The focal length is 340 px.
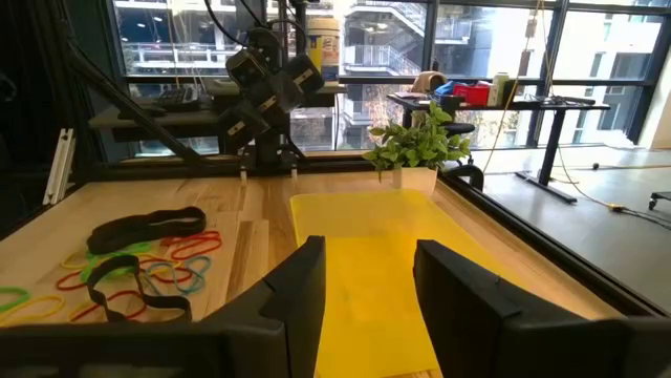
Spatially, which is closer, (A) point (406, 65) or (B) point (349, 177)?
(B) point (349, 177)

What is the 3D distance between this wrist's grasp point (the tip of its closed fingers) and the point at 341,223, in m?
0.373

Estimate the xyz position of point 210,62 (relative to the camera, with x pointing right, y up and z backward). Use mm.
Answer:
(-1191, 1157, -3067)

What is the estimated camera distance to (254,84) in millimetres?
552

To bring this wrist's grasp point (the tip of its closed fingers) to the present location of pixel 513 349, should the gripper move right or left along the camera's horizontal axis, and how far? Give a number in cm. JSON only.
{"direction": "right", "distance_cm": 1.7}

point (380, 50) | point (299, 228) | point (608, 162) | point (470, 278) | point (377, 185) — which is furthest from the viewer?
point (608, 162)

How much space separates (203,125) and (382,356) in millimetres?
932

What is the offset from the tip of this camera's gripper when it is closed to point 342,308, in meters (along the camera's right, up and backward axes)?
(-0.009, -0.103, -0.240)

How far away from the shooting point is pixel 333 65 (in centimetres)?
112.7

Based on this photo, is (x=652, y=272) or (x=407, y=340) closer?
(x=407, y=340)

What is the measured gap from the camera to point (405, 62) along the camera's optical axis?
3.464 metres

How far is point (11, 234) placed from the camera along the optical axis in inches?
18.66

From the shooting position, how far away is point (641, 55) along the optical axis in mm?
3706

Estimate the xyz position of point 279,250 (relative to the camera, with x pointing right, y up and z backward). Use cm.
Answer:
(-8.2, -8.0, -45.1)

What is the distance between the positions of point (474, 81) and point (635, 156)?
2147 mm

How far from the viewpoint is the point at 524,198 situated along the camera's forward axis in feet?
9.231

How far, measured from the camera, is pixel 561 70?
364.0 centimetres

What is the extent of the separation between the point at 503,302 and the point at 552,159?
11.579 ft

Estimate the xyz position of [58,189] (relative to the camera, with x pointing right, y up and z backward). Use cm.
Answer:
(-49.5, 0.1, -58.6)

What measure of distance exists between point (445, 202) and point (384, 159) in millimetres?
145

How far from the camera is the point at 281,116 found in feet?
1.884

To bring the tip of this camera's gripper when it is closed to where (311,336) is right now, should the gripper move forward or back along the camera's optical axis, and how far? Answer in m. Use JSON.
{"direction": "back", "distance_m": 0.029}

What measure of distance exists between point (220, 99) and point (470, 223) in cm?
82.2

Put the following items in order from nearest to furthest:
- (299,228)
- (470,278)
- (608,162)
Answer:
(470,278)
(299,228)
(608,162)

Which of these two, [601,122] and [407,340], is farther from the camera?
[601,122]

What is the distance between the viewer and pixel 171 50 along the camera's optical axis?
300.4cm

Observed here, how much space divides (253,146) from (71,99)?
0.337 m
